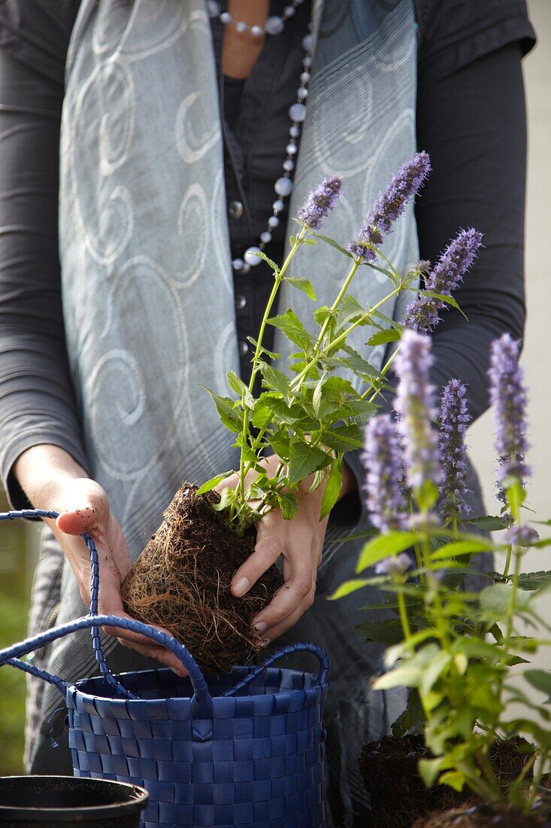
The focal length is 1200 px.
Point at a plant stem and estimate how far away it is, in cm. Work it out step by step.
Location: (258, 354)
Opposite edges: (240, 500), (303, 226)
Size in the image = √((303 - 240)² + (500 - 226)²) = 281 px
Actual size ≈ 20.1 cm
Depth = focal length × actual size / size in the image = 1200 × 20.1 / 281 = 85.8 cm
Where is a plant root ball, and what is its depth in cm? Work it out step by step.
Location: (198, 582)
Opposite edges: (173, 497), (229, 670)
Size in the image = √((229 - 173)² + (670 - 497)²) = 182 px
Actual size ≈ 13.4 cm
Depth = focal length × actual size / size in the image = 1200 × 13.4 / 182 = 88.4 cm
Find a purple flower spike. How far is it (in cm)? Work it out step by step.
Location: (508, 410)
Opposite edges: (504, 333), (504, 501)
Size in the image = 501 - 333 = 168 px
Actual size ≈ 9.1 cm
Depth = focal length × actual size / size in the image = 1200 × 9.1 / 168 = 65.0 cm
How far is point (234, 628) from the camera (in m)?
0.869
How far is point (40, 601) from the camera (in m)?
1.148
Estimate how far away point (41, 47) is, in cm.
118.2
